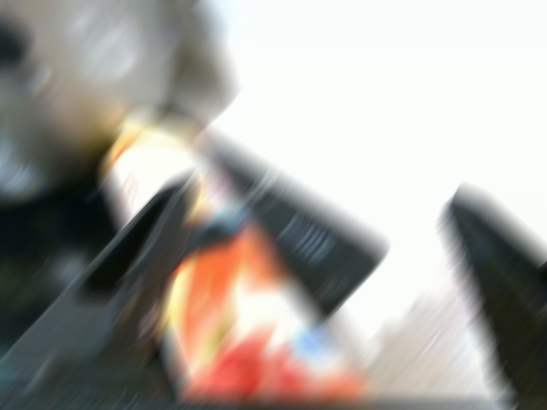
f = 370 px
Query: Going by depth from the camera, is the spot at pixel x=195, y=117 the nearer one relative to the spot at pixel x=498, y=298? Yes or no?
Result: No
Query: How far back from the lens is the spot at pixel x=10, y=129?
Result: 22.2cm
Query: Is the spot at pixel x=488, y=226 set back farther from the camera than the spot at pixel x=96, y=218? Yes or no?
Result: No
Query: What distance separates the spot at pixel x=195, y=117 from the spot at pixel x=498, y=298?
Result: 27.9cm
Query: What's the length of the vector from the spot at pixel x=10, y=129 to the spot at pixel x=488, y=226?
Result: 25.2cm
